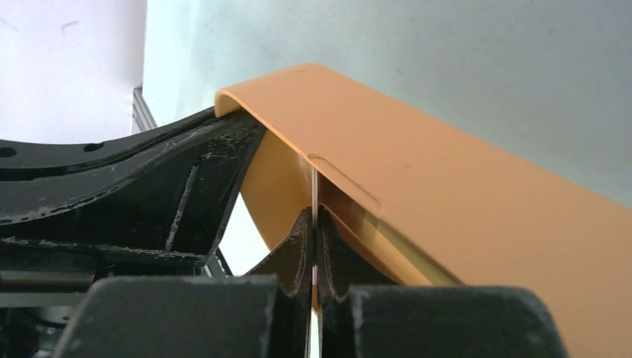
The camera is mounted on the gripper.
Check: pixel column 511, row 61 nearer than 0.2 m to camera?
1: Yes 2: No
1

Guess how far pixel column 472, row 107 is from the lens.
1: 0.171 m 2: 0.095 m 3: 0.053 m
1

Is pixel column 509, row 36 more distant from the camera than 0.11 m?
1: Yes 2: No
1

What's the distance to pixel column 44, row 25 from the camera position?
1: 0.347 m 2: 0.581 m
2

Find the difference in distance from the camera, pixel column 51, row 107 versus pixel column 130, row 159.
1: 2.246 m 2: 0.533 m 3: 1.094 m
2

Guess how far pixel column 311, row 258 is from the lens.
1: 0.091 m 2: 0.061 m
1

Compute the norm of the vector from pixel column 311, row 258 to pixel column 511, row 61.
1: 0.140 m 2: 0.208 m
1

